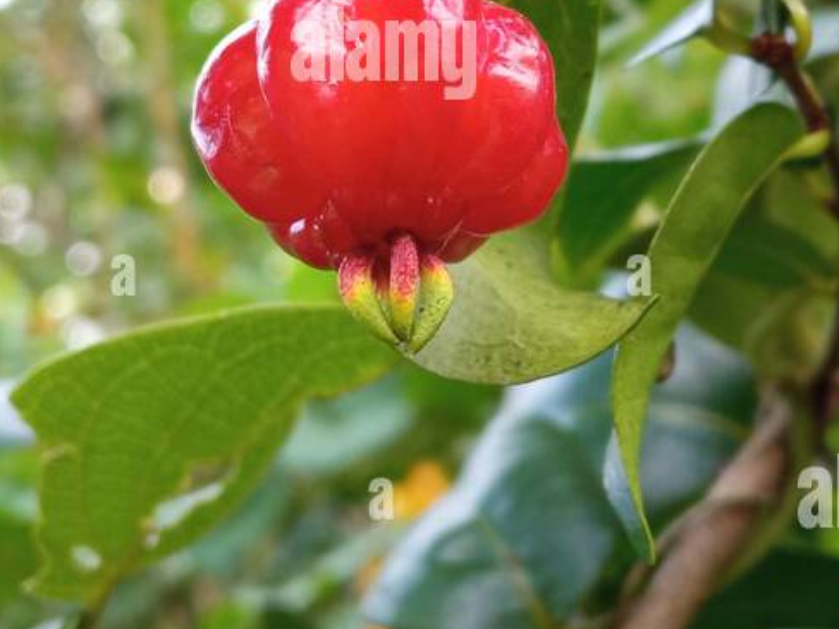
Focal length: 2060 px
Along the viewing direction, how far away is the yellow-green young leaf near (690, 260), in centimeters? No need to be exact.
about 15 cm
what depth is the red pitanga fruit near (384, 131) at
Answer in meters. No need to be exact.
about 0.14 m
